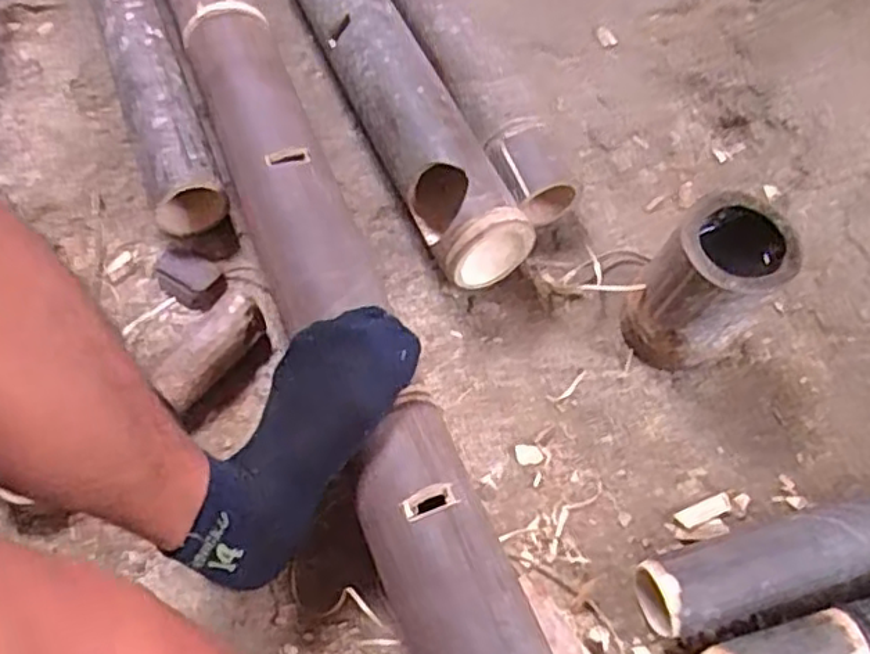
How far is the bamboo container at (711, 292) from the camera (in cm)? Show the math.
Endpoints: (773, 206), (639, 359)
Real size: about 17.2 cm
Size in the image = sqrt((773 - 639)^2 + (359 - 206)^2) = 203 px
Focal length: about 800 px
Depth = focal length * real size / size in the image = 800 * 17.2 / 203 = 67.8 cm
